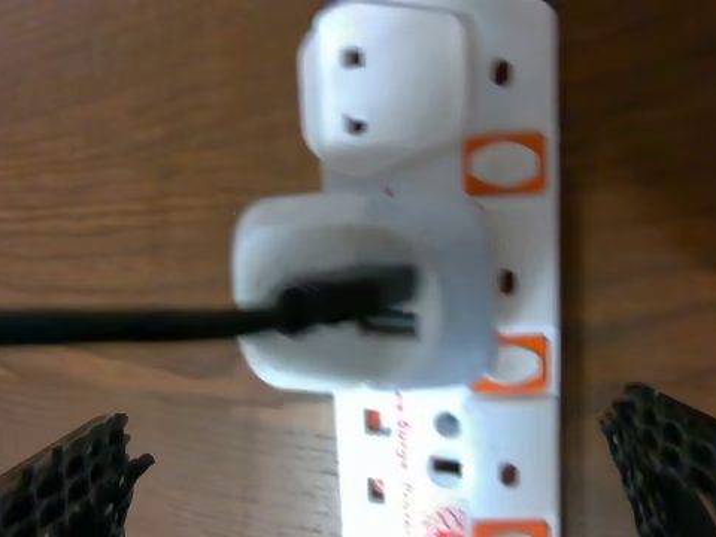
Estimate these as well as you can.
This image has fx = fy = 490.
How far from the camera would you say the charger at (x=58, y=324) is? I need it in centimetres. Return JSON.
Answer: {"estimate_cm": 5.5}
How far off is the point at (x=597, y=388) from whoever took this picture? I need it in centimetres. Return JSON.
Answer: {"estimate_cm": 14.8}
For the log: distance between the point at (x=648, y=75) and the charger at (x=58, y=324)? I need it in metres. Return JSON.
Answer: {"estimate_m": 0.150}
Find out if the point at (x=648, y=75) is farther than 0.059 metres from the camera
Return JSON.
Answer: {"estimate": true}
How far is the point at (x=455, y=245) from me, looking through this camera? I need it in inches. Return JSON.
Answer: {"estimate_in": 4.1}
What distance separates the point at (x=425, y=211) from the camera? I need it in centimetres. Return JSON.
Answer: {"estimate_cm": 10.7}
